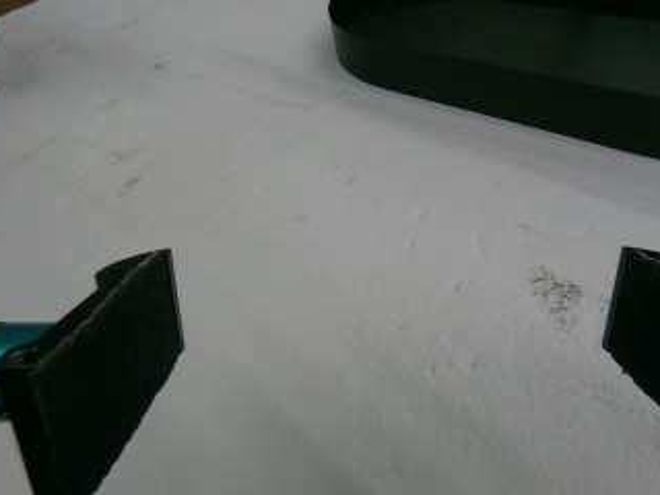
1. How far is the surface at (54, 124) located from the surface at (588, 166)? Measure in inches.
Approx. 13.3 in.
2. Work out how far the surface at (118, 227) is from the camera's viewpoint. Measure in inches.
Approx. 9.2 in.
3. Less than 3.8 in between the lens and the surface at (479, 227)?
No.
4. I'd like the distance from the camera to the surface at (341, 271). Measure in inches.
Approx. 7.4 in.
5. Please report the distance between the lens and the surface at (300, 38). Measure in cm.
Approx. 34.4 cm.
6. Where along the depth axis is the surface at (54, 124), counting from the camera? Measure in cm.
Approx. 31.9 cm.
